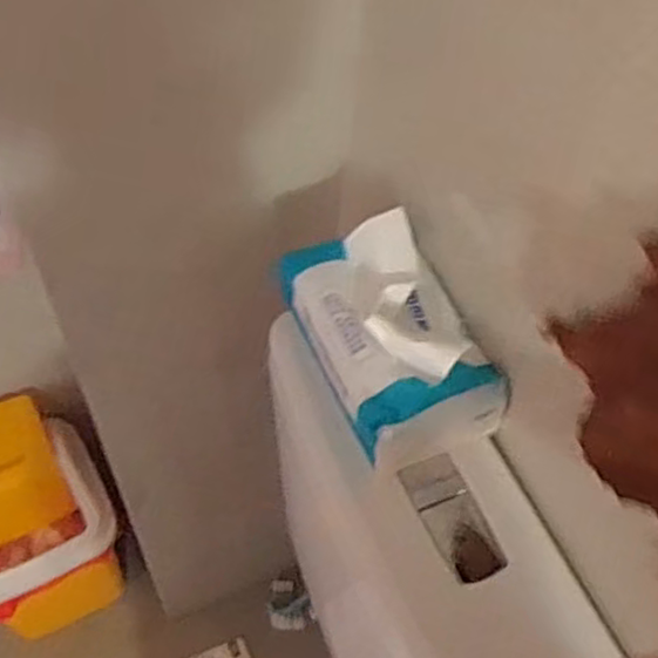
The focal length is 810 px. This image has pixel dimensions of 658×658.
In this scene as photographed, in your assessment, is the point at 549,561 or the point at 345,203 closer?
the point at 549,561

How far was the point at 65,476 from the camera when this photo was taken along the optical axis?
3.553ft

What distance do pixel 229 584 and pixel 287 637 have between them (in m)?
0.12

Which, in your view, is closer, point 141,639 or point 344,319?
point 344,319

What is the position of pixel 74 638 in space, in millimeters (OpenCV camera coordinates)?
(-409, 498, 1288)

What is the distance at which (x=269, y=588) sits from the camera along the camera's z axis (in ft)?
4.22

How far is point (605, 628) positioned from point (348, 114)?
39.2 cm

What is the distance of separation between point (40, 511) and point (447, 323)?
0.78 metres

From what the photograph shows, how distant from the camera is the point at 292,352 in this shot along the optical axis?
574 mm

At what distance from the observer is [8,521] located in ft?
3.51

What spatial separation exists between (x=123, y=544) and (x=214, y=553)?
0.473 feet

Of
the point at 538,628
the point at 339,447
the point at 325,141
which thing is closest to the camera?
the point at 538,628

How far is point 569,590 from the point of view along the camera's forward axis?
46.6cm

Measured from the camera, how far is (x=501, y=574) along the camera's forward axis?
47.7 cm

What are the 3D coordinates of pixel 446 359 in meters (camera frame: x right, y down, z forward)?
(0.072, 0.019, 0.497)

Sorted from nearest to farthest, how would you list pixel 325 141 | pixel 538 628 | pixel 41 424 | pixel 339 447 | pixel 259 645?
1. pixel 538 628
2. pixel 339 447
3. pixel 325 141
4. pixel 41 424
5. pixel 259 645

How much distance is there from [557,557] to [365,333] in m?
0.18

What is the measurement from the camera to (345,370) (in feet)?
1.65

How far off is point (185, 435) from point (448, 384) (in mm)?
893

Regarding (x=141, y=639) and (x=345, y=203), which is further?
(x=141, y=639)

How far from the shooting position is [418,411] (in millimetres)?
476

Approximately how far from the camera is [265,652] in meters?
1.27

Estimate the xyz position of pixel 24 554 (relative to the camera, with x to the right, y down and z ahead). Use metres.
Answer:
(-0.409, 0.302, 1.080)
